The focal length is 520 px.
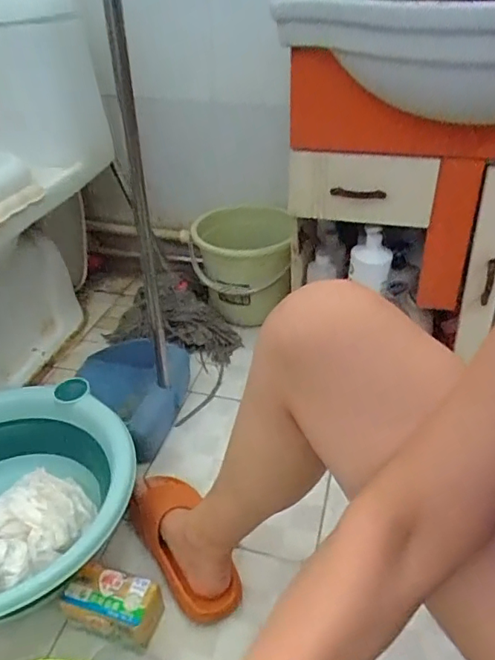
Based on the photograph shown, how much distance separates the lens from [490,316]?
0.861m

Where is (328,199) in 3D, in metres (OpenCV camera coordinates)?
(0.131, -0.210, 0.839)

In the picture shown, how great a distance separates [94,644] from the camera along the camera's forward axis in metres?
0.649

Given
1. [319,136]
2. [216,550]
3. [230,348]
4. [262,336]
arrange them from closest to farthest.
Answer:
1. [262,336]
2. [216,550]
3. [319,136]
4. [230,348]

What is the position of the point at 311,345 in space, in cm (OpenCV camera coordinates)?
(5.1, 1.3, 41.8)

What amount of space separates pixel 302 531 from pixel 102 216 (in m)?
0.909

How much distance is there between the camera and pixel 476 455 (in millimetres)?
323

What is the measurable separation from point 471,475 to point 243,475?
29.1 cm

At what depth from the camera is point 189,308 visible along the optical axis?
1.154m

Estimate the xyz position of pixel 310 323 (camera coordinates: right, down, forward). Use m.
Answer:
(0.051, -0.005, 0.419)

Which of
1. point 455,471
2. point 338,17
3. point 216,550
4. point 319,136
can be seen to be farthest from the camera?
point 319,136

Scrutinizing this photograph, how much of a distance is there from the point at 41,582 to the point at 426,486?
461 millimetres

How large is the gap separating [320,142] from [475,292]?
355mm

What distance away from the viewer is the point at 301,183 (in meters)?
0.836

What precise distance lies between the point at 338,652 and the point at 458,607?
0.156 meters

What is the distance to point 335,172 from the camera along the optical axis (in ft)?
2.745

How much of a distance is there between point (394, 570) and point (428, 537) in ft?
0.106

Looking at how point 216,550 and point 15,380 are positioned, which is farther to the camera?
point 15,380

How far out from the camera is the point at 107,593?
0.642 meters

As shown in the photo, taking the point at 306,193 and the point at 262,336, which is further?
the point at 306,193

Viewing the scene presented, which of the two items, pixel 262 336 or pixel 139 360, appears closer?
pixel 262 336

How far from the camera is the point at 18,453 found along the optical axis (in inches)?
33.01

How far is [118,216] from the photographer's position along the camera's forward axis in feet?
4.416
